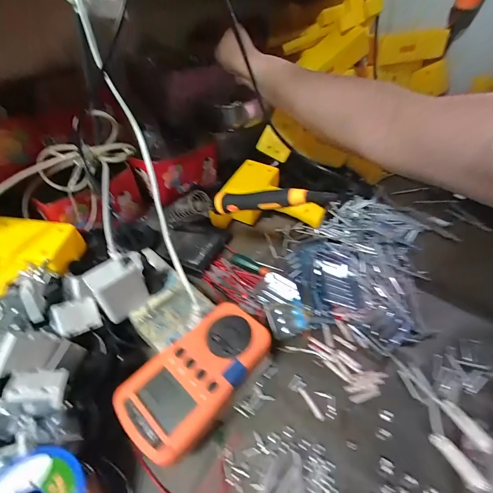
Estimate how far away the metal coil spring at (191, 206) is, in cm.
35.8
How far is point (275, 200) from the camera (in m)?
0.275
